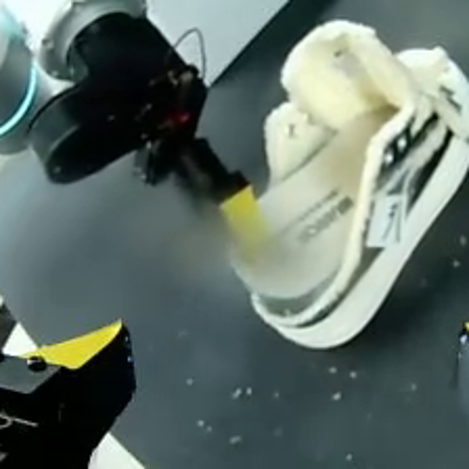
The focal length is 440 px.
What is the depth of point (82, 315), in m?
0.40
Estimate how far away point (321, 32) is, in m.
0.29
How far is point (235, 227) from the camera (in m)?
0.26
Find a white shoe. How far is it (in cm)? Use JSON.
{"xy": [352, 112], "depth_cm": 31.6}
